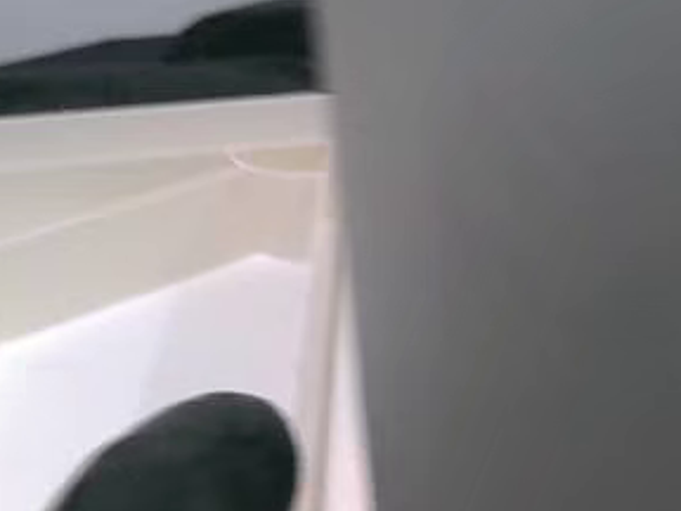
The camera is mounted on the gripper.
Quick one: depth of point column 126, row 488 in centimetres? No need to be exact.
Answer: about 8 cm
What's the distance to point column 161, row 424 from the camera position in centimetres? No need to be exact.
Answer: about 9 cm
Quick check: how far is point column 126, row 488 from point column 675, row 183 in centimetres? No need to be exact.
Answer: about 5 cm
is point column 157, row 488 behind point column 675, row 183 depth-wise
Answer yes or no.
Answer: yes
Depth estimate for point column 185, row 467, please. Give it in centimetres. No need to be exact.
Answer: about 8 cm
What's the distance between point column 185, row 467 and point column 161, row 424 in centimetres? No need to be exact.
Answer: about 1 cm
